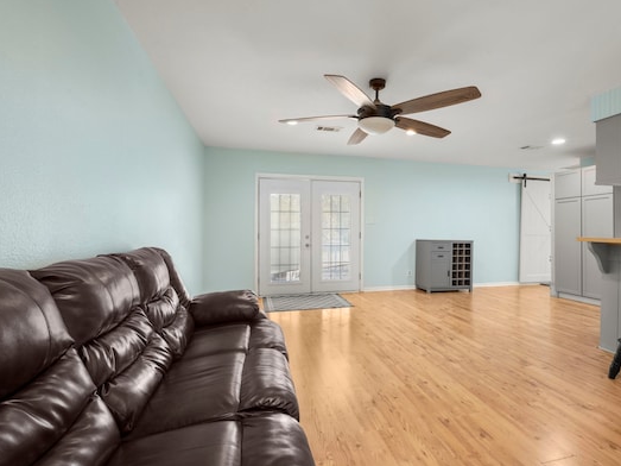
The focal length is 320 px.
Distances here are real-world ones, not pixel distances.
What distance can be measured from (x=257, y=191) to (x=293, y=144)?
1049mm

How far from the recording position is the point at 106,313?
49.3 inches

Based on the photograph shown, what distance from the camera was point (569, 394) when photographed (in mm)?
2062

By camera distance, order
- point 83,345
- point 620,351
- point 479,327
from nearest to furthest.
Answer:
1. point 83,345
2. point 620,351
3. point 479,327

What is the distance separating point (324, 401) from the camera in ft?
6.92

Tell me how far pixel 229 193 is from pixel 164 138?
2.43 m

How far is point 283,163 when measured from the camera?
18.1ft

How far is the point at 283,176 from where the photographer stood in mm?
5500

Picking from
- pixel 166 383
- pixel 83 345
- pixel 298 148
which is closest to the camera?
pixel 83 345

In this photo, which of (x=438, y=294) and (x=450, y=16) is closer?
(x=450, y=16)

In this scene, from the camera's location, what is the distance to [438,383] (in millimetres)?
2281

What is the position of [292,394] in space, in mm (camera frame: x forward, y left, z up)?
(1333, 65, -657)

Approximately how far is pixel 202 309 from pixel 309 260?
3.37m

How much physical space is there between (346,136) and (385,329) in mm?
2625

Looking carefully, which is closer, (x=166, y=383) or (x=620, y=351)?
(x=166, y=383)

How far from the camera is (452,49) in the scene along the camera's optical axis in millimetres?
2236

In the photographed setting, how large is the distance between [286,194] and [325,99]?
8.23 feet

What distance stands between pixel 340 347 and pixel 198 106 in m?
2.92

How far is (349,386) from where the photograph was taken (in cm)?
229

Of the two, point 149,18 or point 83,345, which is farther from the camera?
point 149,18

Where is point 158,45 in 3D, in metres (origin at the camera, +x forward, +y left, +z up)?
(2.41, 1.09, 1.36)

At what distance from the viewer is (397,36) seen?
2123 mm

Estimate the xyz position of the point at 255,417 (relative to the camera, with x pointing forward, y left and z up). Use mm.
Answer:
(1165, 186, -652)
